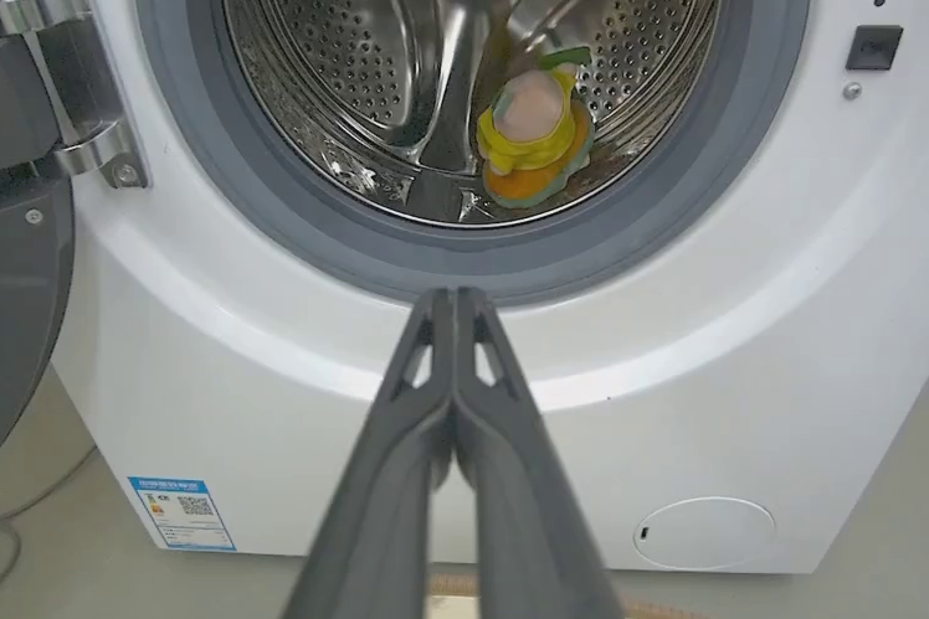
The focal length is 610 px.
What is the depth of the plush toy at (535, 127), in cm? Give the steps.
True size ≈ 12.1 cm
Edge pixels: (477, 130), (591, 126)
Size in pixels = √((591 - 477)² + (130 - 126)²) = 114 px
Distance from the camera = focal length · true size / size in pixels = 610 · 12.1 / 114 = 64.7 cm
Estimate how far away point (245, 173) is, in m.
0.361
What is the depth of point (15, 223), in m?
0.304
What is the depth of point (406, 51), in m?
0.683
